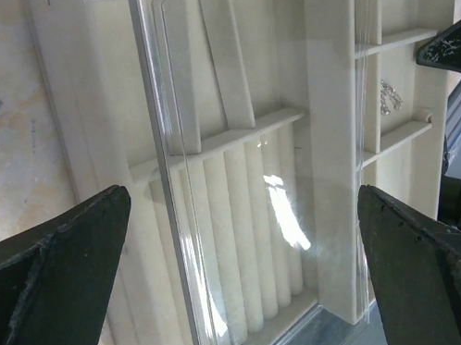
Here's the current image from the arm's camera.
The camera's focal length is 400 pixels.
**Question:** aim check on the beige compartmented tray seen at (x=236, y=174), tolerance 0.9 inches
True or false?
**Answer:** False

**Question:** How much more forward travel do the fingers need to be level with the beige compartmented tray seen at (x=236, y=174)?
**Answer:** About 5.1 centimeters

